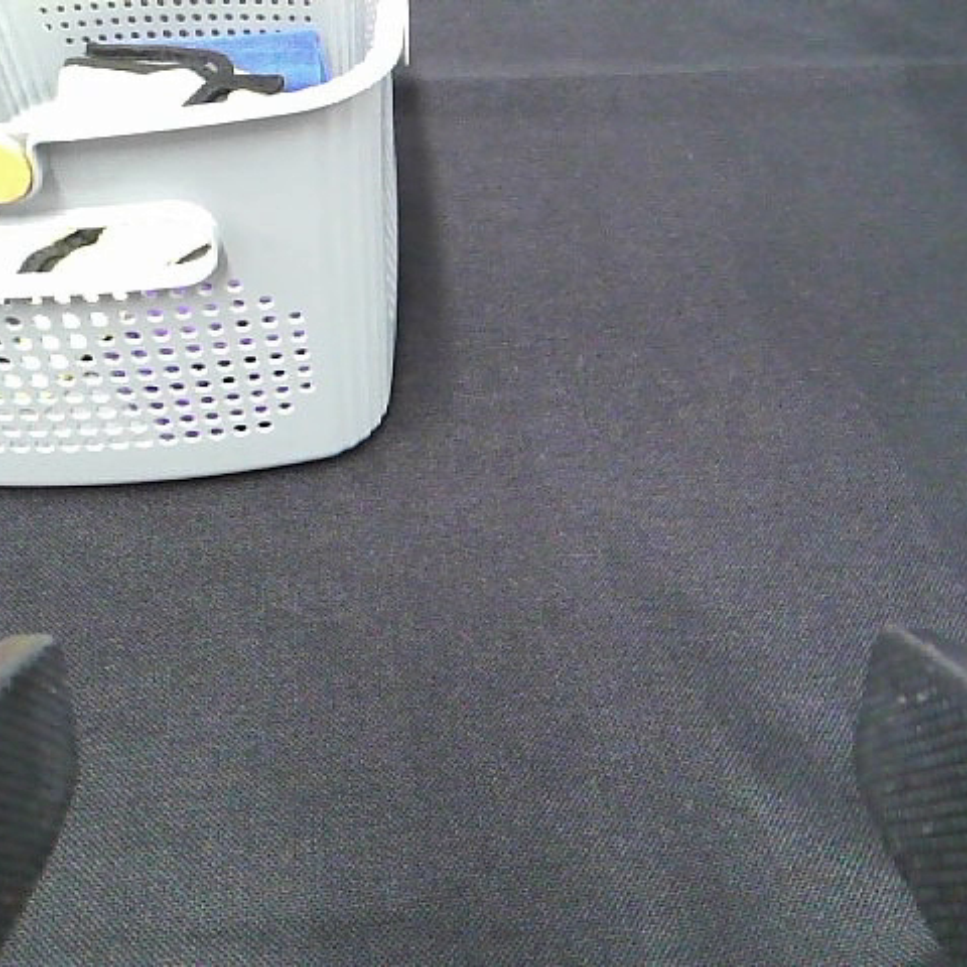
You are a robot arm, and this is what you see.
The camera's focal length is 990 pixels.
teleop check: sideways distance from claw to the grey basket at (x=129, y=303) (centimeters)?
11.8cm left, more or less.
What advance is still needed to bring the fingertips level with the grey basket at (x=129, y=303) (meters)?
Approx. 0.255m.
